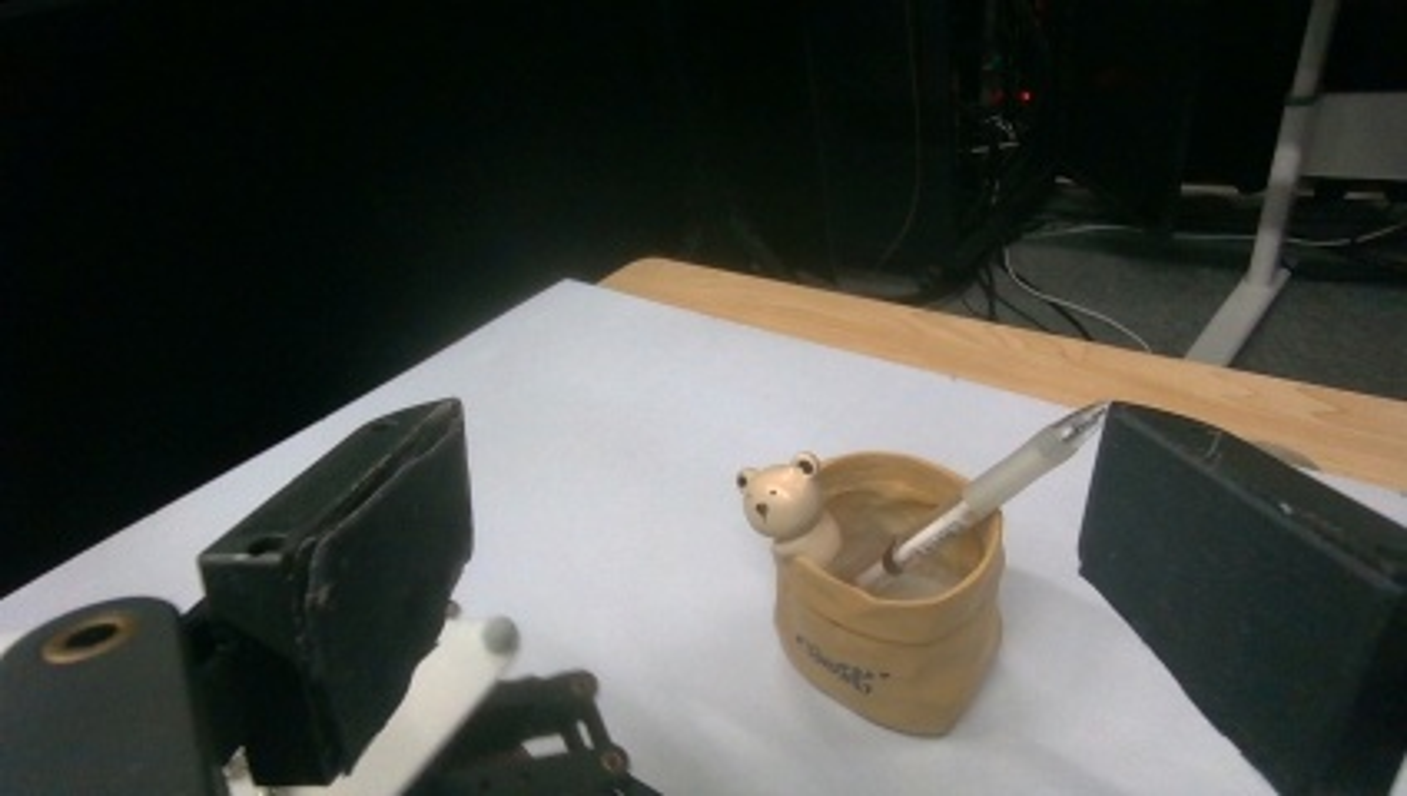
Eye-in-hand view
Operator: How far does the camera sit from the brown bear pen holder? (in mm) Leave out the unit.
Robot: 233
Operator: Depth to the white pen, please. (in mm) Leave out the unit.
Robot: 212
